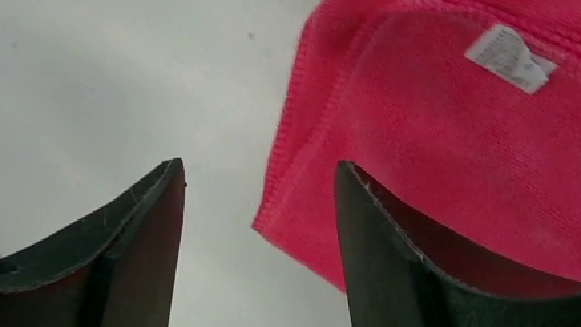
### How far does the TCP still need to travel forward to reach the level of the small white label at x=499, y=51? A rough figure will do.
4 cm along the approach axis.

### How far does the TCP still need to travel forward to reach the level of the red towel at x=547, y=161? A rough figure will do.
2 cm along the approach axis.

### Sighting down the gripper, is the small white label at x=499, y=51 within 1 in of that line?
No

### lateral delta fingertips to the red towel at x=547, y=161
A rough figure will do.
My estimate is 10 cm to the right.

